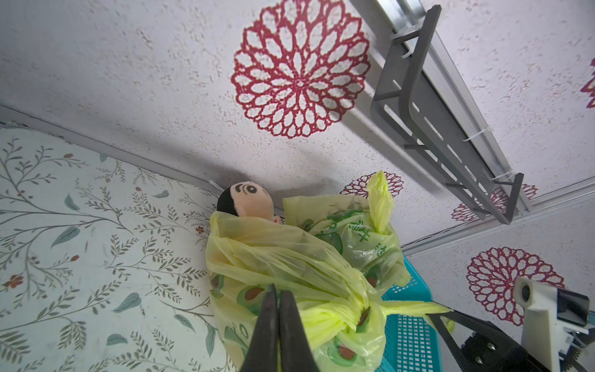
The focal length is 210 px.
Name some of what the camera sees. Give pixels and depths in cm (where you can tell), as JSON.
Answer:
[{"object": "plush doll", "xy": [247, 200], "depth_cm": 38.7}, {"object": "knot", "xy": [364, 313]}]

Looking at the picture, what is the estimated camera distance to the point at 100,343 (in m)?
0.250

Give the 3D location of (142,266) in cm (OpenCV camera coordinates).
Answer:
(-21.1, 11.6, 31.2)

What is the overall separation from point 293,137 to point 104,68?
0.265 m

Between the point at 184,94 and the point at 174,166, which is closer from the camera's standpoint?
the point at 184,94

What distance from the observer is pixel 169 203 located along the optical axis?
0.387 metres

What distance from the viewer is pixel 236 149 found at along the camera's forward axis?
0.373m

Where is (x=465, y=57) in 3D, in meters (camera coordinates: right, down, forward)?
(0.250, -0.162, 0.283)

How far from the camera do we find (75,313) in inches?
9.84

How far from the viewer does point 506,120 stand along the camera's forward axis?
392 mm

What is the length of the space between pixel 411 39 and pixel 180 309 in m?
0.465

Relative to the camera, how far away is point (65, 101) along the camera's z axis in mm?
272

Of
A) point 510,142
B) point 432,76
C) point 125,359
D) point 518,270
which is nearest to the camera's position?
point 125,359

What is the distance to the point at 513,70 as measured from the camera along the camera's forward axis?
1.015 ft

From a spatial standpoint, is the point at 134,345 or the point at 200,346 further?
the point at 200,346

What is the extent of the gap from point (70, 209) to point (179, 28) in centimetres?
27.9

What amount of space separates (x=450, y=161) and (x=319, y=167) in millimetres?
220

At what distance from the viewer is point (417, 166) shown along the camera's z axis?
1.578 feet
